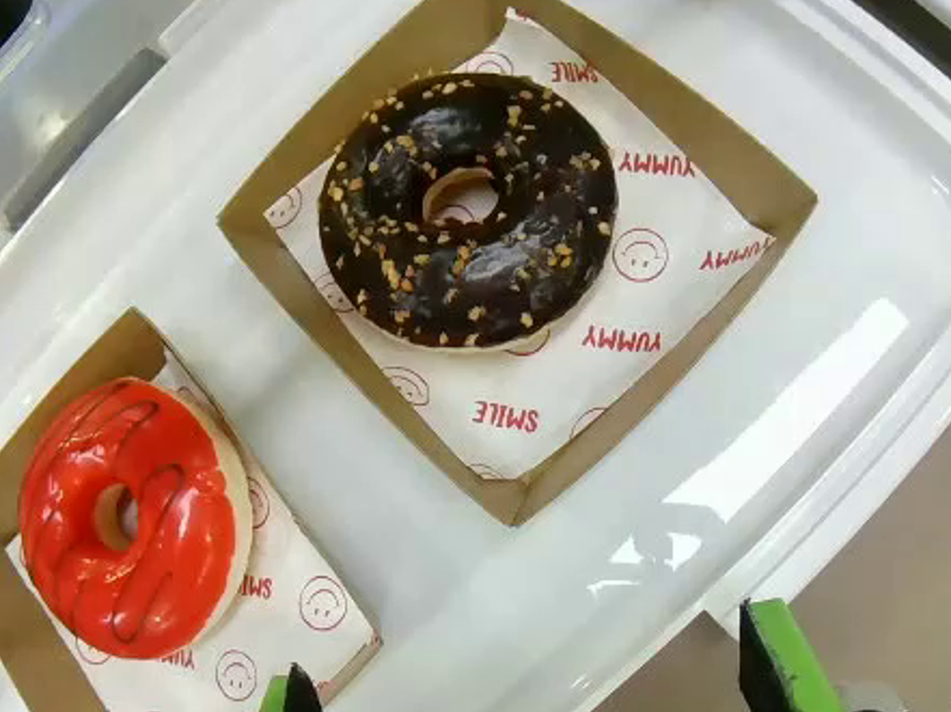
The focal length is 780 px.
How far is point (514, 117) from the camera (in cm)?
23.0
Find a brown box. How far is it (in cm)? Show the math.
Pixel: (460, 18)
Opposite edges: (360, 388), (658, 67)
Size in the image = sqrt((658 - 360)^2 + (388 - 67)^2) = 438 px
Real size: about 14.3 cm
Depth = focal length * real size / size in the image = 780 * 14.3 / 438 = 25.5 cm
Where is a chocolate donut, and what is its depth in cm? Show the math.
Pixel: (479, 283)
Opposite edges: (320, 211), (613, 211)
Size in the image = 613 - 320 = 293 px
Real size: about 9.1 cm
Depth = focal length * real size / size in the image = 780 * 9.1 / 293 = 24.2 cm
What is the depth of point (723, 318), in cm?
23.2
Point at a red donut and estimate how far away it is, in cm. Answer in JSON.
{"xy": [139, 596], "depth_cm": 23.7}
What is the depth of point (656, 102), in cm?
24.0
